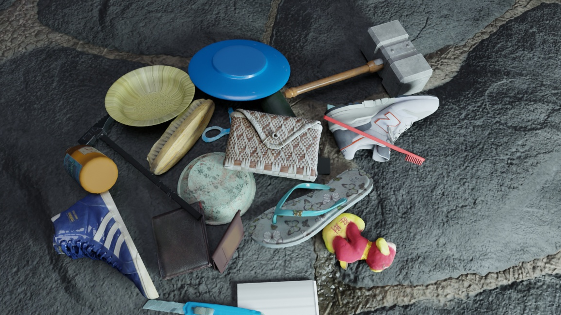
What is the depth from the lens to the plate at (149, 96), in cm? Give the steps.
Edge pixels: (106, 109), (192, 81)
Physical size parallel to the image plane: about 19.1 cm
Size in pixels = sqrt((192 - 106)^2 + (109 - 81)^2) = 90 px
Focal length: about 440 px
Distance from the camera = focal length * physical size / size in pixels = 440 * 19.1 / 90 = 93.4 cm
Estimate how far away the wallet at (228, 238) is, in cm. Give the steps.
Edge pixels: (241, 219), (214, 268)
Physical size parallel to the image plane: about 9.7 cm
Size in pixels = sqrt((241 - 214)^2 + (268 - 219)^2) = 56 px
Distance from the camera = focal length * physical size / size in pixels = 440 * 9.7 / 56 = 76.2 cm
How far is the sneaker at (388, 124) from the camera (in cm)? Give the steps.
Edge pixels: (324, 118), (439, 104)
Physical size parallel to the image plane: about 24.2 cm
Size in pixels = sqrt((439 - 324)^2 + (118 - 104)^2) = 116 px
Distance from the camera = focal length * physical size / size in pixels = 440 * 24.2 / 116 = 91.8 cm
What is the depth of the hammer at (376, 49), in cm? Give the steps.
Edge pixels: (292, 97), (396, 20)
Physical size parallel to the image plane: about 28.9 cm
Size in pixels = sqrt((396 - 292)^2 + (97 - 20)^2) = 129 px
Distance from the camera = focal length * physical size / size in pixels = 440 * 28.9 / 129 = 98.6 cm
